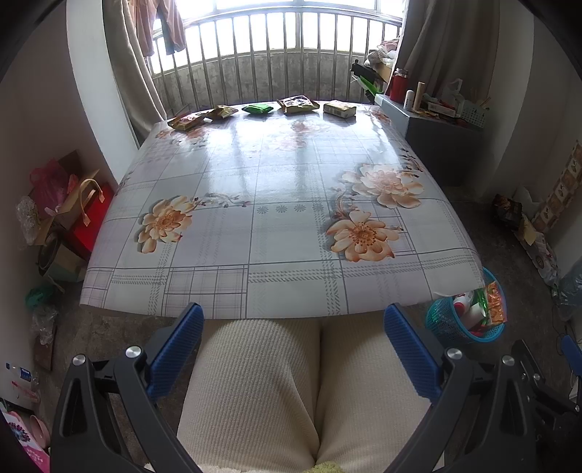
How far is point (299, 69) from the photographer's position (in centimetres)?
157.7

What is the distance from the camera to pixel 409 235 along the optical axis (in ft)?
0.863

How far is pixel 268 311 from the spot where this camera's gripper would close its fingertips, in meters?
0.089

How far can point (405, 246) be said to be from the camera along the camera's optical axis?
253 millimetres

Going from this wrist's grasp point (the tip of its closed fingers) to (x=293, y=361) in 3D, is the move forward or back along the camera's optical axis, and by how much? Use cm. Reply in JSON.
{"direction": "forward", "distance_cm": 6.3}

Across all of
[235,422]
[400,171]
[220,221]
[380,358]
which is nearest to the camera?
[235,422]

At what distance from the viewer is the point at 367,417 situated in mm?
152

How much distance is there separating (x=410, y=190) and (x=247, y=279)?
0.925 feet

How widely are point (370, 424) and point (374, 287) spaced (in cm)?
14.2

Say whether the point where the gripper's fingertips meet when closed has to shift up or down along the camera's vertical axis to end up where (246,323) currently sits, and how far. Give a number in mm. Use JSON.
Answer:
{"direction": "down", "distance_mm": 40}

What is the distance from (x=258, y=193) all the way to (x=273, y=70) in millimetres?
1976

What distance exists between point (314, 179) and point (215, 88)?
207.5 centimetres

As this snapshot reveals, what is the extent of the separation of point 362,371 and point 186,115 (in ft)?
2.429

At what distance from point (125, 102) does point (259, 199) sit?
1223 millimetres

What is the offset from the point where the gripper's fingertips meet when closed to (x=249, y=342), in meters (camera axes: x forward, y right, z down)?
(0.062, -0.038, 0.056)

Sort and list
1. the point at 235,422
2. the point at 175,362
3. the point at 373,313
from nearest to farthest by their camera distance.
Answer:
the point at 175,362, the point at 235,422, the point at 373,313

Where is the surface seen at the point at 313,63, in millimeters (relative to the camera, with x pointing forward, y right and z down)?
(1529, 202, -1641)

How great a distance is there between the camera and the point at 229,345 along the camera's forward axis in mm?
193

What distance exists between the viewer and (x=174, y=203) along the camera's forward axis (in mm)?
315

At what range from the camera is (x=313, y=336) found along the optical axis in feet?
0.706

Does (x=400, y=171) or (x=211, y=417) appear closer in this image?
(x=211, y=417)

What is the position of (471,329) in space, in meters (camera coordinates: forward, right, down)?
(0.467, 0.538, 0.252)

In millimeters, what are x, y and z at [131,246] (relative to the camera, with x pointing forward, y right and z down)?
(266, -232, 2)

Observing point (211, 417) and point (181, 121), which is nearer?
point (211, 417)

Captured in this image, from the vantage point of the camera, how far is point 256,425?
0.483ft

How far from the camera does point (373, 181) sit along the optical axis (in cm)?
33.2

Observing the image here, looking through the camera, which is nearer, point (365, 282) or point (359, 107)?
point (365, 282)
